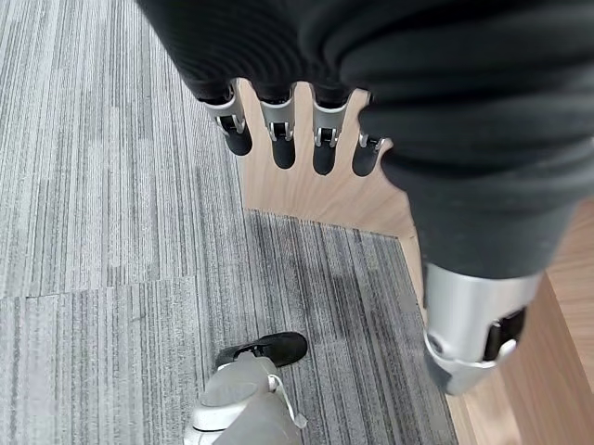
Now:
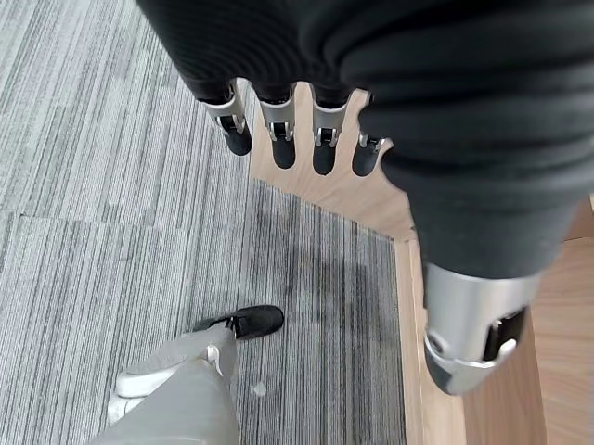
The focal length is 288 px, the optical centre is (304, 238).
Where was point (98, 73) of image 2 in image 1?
[74, 139]
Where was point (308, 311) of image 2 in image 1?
[330, 328]
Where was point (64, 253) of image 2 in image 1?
[77, 326]
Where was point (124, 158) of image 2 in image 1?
[117, 218]
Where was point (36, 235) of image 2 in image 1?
[46, 315]
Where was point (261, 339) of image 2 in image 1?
[290, 368]
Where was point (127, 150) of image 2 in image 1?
[118, 209]
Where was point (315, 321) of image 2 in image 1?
[339, 337]
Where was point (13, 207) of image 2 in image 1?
[17, 291]
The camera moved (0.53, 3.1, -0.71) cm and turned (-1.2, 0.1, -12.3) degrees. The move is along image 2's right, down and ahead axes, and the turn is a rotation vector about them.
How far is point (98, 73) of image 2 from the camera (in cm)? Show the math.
Same point in image 1: (74, 139)
Lens distortion: small
Corrected for the turn = (74, 139) rotated by (1.2, -0.1, 12.3) degrees = (98, 85)
Disparity in y = 85 - 73 = 12 px
Pixels from centre = 85 - 238 = -153 px
Depth = (focal length * move down - pixels from centre * move ahead) / disparity = (288 * 3.1 - (-153) * (-0.71)) / 12 = (892.8 - 108.63) / 12 = 784.17 / 12 = 65.3 cm
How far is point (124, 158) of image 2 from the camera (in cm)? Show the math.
Same point in image 1: (117, 218)
Lens distortion: small
Corrected for the turn = (117, 218) rotated by (1.2, -0.1, 12.3) degrees = (125, 172)
Disparity in y = 172 - 158 = 14 px
Pixels from centre = 172 - 238 = -66 px
Depth = (focal length * move down - pixels from centre * move ahead) / disparity = (288 * 3.1 - (-66) * (-0.71)) / 14 = (892.8 - 46.86) / 14 = 845.94 / 14 = 60.4 cm
